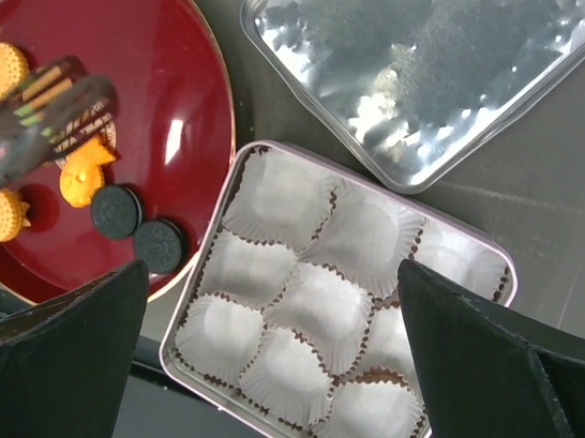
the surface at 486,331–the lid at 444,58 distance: 234 millimeters
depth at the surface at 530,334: 85 millimeters
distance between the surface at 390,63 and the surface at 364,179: 82 millimeters
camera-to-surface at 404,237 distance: 277 millimeters
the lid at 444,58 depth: 274 millimeters
